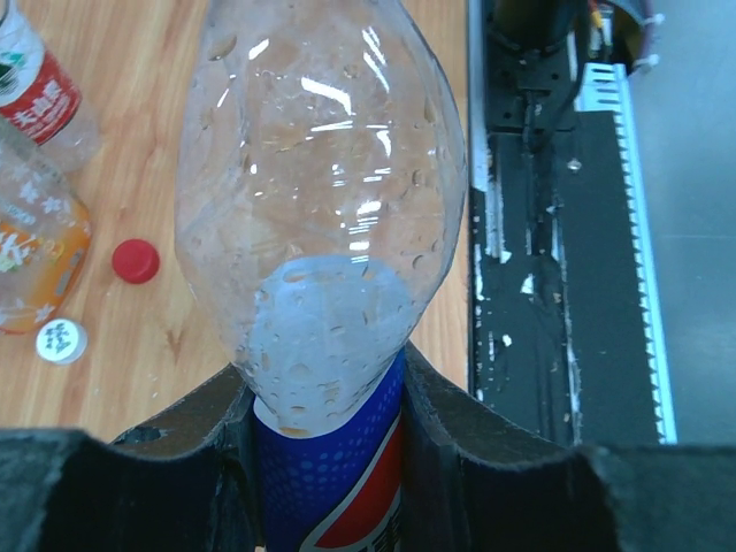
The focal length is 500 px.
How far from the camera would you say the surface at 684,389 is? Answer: 34.4 cm
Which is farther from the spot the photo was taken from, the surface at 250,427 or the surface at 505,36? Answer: the surface at 505,36
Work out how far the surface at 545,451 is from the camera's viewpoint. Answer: 6.9 cm
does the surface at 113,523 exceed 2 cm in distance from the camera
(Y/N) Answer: Y
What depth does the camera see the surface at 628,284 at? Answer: 36.5 cm
